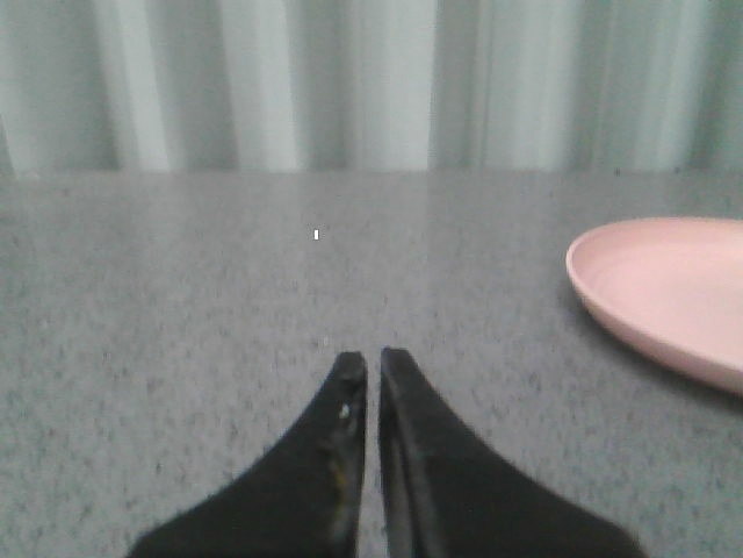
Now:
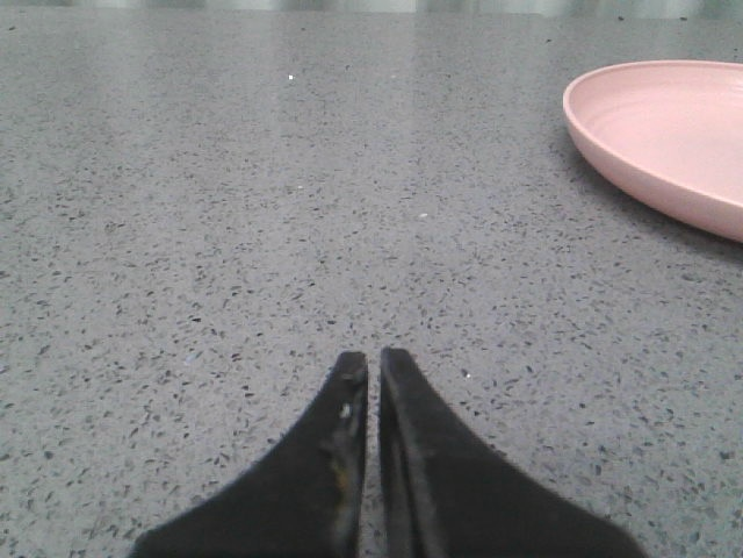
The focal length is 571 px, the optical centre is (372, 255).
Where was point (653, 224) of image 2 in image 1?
[661, 380]
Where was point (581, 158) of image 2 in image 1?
[586, 314]
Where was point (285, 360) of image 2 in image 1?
hidden
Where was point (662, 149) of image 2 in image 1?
[664, 302]
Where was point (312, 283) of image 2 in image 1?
hidden
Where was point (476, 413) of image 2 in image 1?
out of view
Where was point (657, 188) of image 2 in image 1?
[661, 347]
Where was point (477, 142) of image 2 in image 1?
[489, 295]
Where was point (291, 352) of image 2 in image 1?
hidden
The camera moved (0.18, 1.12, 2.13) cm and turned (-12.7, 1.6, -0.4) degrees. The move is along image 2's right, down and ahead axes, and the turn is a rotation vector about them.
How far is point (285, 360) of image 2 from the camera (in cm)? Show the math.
Same point in image 1: hidden, so can't triangulate
Depth by eye ~ 18.1 cm
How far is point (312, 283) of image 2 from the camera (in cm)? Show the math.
Same point in image 1: hidden, so can't triangulate
Depth by eye ~ 21.4 cm
